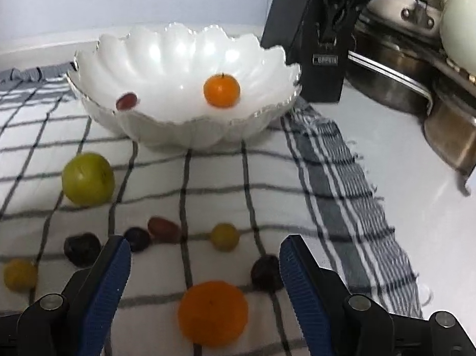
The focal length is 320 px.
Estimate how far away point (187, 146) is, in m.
0.311
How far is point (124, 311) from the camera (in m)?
0.198
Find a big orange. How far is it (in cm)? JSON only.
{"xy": [212, 312], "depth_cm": 17.3}
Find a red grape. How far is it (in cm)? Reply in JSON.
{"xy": [127, 100], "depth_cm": 38.2}
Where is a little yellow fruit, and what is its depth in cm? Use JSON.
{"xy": [225, 237], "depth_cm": 23.9}
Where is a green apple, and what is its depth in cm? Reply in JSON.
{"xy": [87, 179], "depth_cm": 24.7}
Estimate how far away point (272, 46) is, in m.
0.473
